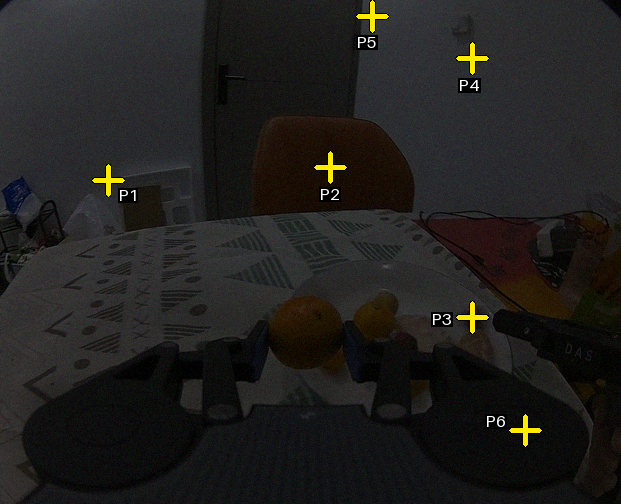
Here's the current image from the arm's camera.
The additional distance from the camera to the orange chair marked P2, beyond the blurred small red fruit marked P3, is 51 cm.
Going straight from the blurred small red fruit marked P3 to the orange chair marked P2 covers 61 cm.
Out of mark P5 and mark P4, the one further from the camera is mark P5.
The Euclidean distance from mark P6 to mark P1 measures 182 cm.
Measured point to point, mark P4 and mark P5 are 82 cm apart.
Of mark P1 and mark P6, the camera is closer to mark P6.
